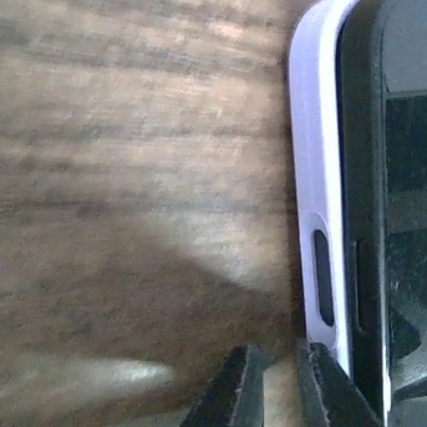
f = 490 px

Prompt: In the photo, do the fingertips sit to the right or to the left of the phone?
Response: left

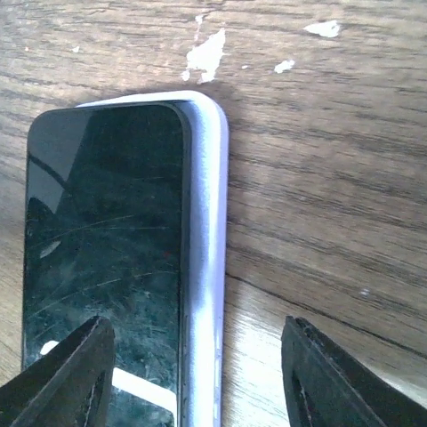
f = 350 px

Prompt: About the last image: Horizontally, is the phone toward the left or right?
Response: left

